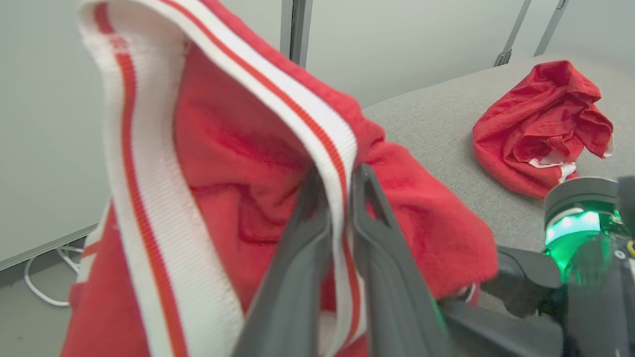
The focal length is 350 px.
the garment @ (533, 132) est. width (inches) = 6
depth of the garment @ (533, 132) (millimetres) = 438
